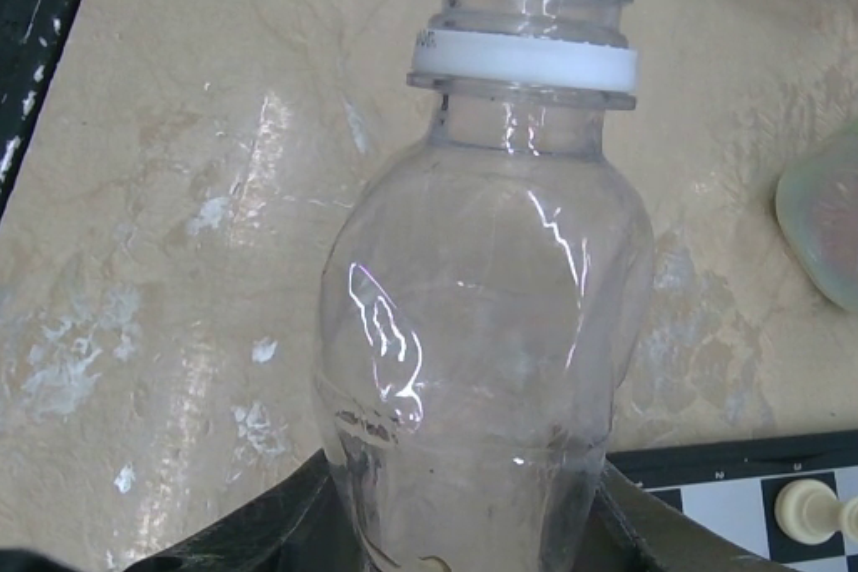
Q: Was the camera aimed too far right to have the white pawn centred?
A: No
Q: Which way, rightward or leftward in the camera's view, must the white cap @ column 464, row 54 be slid to knock into the white pawn?
A: Rightward
Q: With y measured downward from the top of the image, whose center has the lower y number, the white pawn or the white cap @ column 464, row 54?
A: The white cap
Q: A robot ignoring depth compares the image sizes of the white cap @ column 464, row 54 and the white pawn. Would it underestimate or overestimate the true size of the white pawn relative to the white cap @ column 464, row 54?
A: Underestimate
Q: Sorting objects by depth in ascending order, with depth measured from the camera, which comes last, the white cap @ column 464, row 54 or the white pawn?
A: The white pawn
